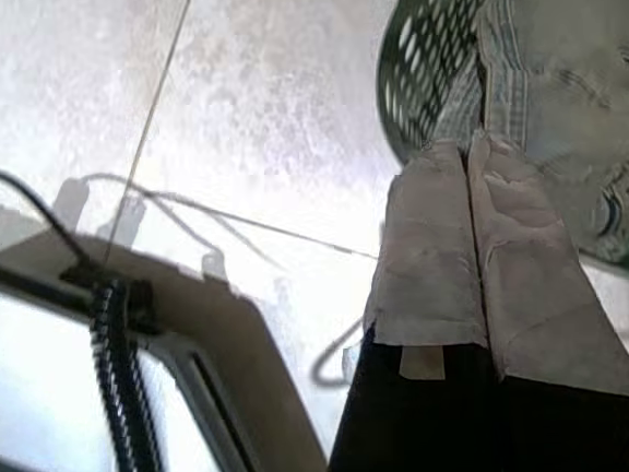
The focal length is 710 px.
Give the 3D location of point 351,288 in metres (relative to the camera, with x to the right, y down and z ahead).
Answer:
(0.037, 0.049, 0.690)

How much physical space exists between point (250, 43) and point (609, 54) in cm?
35.0

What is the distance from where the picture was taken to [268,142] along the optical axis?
705 millimetres

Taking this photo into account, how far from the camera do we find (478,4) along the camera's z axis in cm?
56.5

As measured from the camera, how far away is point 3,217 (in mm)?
742

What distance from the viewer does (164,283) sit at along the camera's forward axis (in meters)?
0.717

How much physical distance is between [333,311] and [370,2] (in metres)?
0.308

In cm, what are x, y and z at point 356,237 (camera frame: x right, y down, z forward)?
(4.2, 0.0, 68.9)

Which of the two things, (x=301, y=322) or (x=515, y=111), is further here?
(x=301, y=322)

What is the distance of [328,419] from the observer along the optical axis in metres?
0.692

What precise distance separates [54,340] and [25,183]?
33.7 centimetres

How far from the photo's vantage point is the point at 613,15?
21.97 inches

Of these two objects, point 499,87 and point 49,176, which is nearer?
point 499,87

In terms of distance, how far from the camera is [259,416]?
698mm

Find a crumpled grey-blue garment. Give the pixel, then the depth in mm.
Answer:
[590, 73], 536 mm

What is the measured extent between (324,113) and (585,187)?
27.8cm

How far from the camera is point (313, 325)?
69.4cm
